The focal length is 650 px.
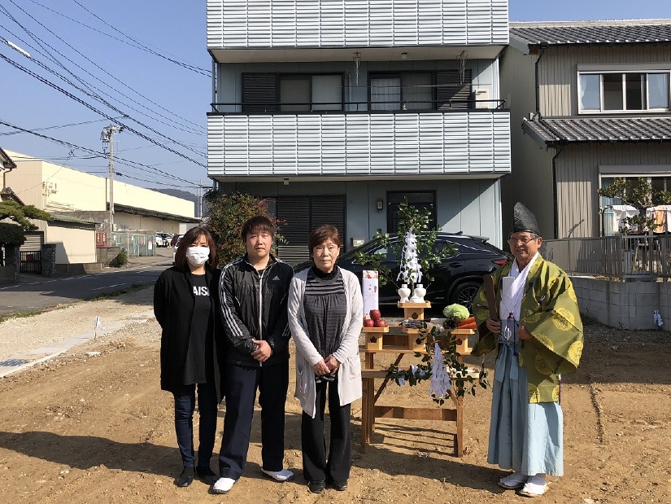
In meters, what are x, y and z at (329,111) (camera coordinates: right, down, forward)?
(-0.13, -3.21, 14.79)

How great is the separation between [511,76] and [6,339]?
583 inches

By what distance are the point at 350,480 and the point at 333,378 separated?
2.58 ft

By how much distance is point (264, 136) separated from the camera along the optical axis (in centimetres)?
1477

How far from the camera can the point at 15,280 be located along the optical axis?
2519 centimetres

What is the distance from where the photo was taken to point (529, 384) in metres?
4.14

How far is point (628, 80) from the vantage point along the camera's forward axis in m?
16.2

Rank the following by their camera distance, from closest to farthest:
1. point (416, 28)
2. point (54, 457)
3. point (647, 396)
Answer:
point (54, 457)
point (647, 396)
point (416, 28)

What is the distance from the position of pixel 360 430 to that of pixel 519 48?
14.2m

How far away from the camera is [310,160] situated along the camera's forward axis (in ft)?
48.8

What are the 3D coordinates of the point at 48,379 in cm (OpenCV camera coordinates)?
(-342, 151, 775)

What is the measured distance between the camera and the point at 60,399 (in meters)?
6.74

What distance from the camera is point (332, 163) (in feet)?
48.9

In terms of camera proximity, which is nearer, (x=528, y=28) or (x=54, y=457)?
(x=54, y=457)

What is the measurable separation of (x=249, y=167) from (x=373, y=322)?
9.99m

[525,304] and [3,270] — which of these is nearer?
[525,304]

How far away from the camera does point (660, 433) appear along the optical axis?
5.31 metres

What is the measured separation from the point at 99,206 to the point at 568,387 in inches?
2262

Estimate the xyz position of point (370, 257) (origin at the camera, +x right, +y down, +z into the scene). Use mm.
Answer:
(357, 57, 6648)

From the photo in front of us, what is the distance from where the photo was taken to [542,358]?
4079 millimetres

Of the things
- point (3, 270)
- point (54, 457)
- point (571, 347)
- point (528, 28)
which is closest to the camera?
point (571, 347)

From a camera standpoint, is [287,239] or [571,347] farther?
[287,239]

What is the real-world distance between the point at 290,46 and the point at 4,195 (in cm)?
2561
